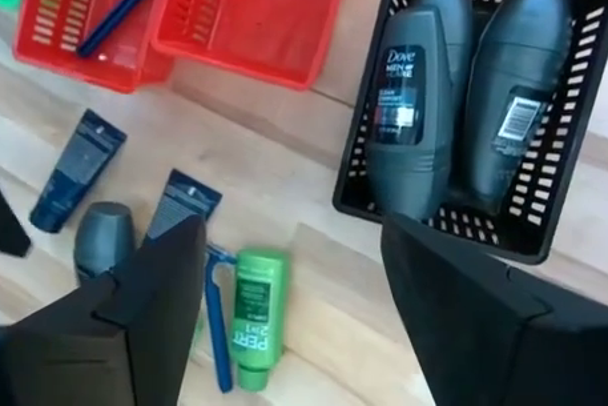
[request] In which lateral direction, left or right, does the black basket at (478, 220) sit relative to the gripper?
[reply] Right
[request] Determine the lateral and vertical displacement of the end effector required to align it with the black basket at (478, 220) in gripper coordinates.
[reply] Right by 12.0 centimeters, down by 6.8 centimeters
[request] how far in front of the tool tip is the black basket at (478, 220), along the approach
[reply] 13.9 centimeters
